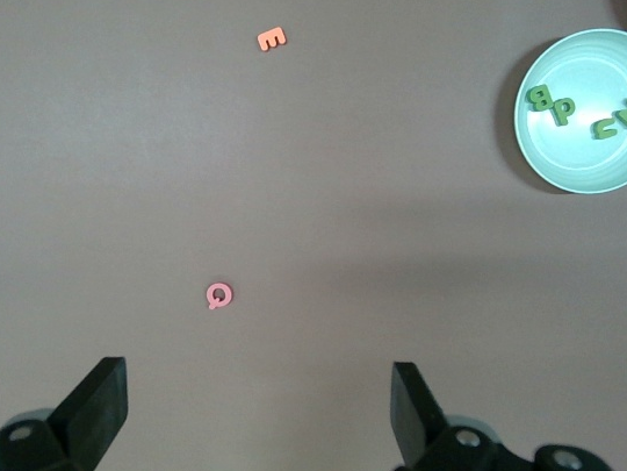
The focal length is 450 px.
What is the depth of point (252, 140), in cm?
57.4
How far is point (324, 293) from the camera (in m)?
0.599
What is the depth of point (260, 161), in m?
0.578
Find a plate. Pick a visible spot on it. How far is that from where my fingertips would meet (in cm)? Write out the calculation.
Where the fingertips would meet: pixel (259, 383), depth: about 16.4 cm
Plate: pixel (584, 127), depth: about 56.7 cm
Ahead = object depth - fingertip depth = 56.7 - 16.4 = 40.3 cm
Right of the fingertips: about 38.7 cm
Down from the fingertips: about -17.1 cm
Distance = sqrt(ahead^2 + right^2 + down^2) = sqrt(40.3^2 + 38.7^2 + (-17.1)^2) = 58.4 cm
